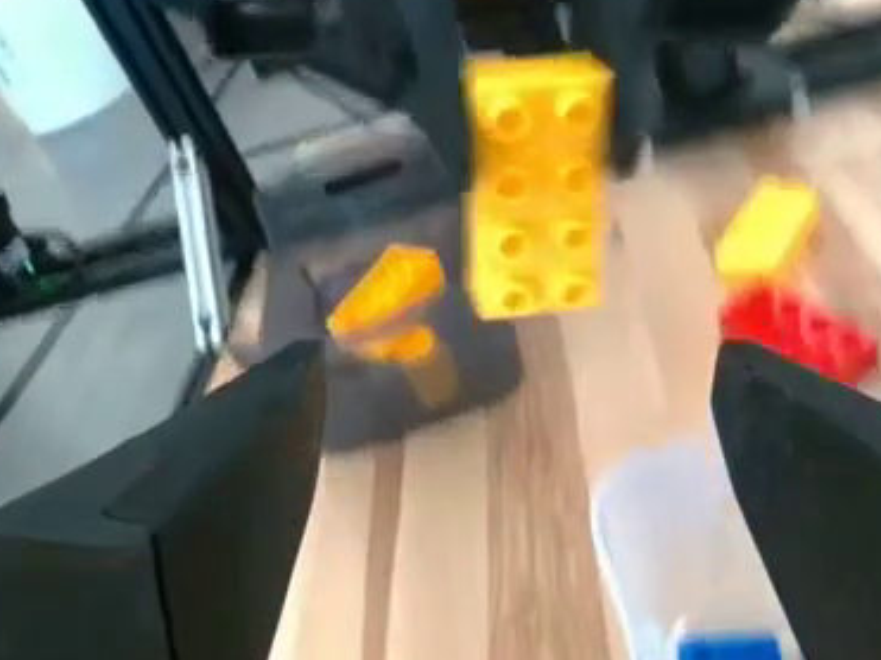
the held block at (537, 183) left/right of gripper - right
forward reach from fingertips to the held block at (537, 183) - 78 mm
